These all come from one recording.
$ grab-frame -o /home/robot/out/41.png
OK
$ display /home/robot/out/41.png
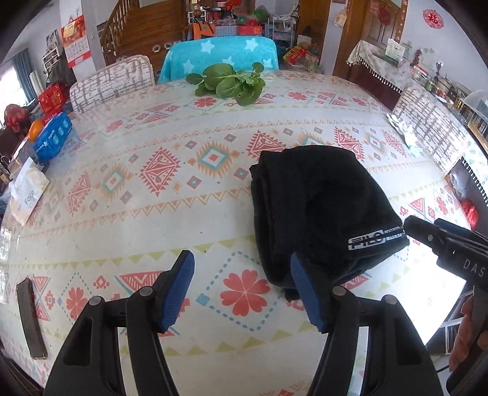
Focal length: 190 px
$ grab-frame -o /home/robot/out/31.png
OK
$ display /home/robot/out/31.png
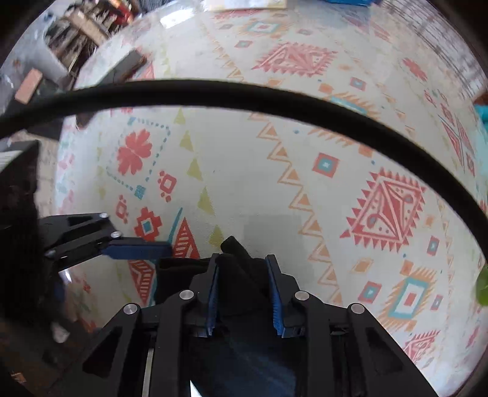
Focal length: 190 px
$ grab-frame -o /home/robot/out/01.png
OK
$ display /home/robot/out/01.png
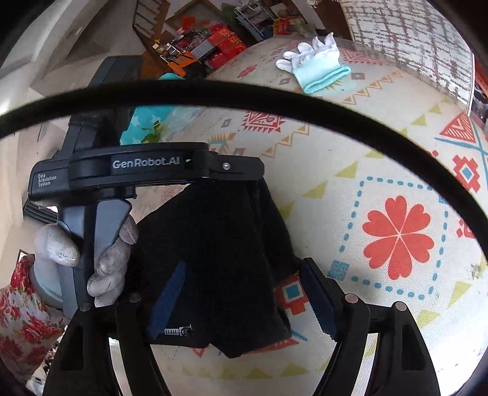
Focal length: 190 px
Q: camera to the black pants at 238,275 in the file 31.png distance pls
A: 0.109 meters
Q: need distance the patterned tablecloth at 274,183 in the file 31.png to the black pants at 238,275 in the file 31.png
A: 0.076 meters
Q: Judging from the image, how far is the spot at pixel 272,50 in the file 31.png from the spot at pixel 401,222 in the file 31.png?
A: 0.230 meters
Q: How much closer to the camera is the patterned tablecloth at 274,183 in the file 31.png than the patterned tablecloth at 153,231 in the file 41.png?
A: 0.085 meters
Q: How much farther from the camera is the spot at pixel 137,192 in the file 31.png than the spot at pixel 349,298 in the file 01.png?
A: 0.100 meters
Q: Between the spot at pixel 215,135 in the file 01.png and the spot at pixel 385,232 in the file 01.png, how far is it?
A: 0.265 meters
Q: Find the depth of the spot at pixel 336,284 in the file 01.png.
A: 0.082 meters
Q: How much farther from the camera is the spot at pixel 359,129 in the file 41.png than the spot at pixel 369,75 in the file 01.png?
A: 0.237 meters
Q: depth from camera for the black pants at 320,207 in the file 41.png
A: 0.206 meters
